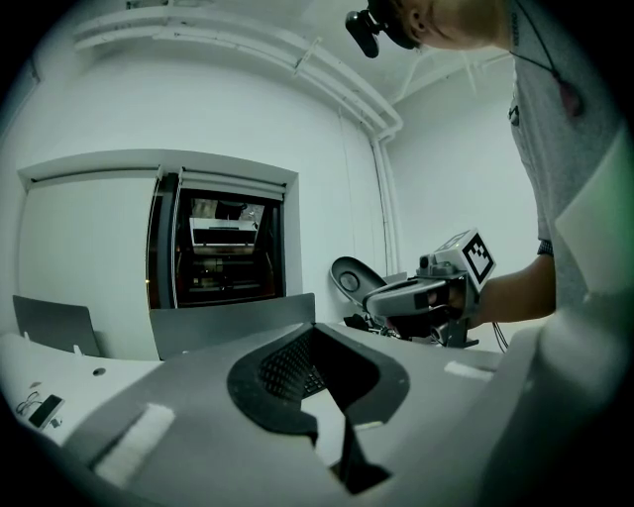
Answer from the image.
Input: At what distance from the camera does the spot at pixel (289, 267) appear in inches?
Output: 40.6 in.
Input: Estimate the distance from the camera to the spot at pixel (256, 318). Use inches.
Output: 25.5 in.
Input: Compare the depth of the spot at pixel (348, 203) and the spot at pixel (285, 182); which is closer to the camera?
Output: The spot at pixel (285, 182).
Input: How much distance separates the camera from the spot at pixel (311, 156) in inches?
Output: 41.2 in.
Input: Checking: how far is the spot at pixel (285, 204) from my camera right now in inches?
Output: 43.3 in.
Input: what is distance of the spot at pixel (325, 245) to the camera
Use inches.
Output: 41.2 in.
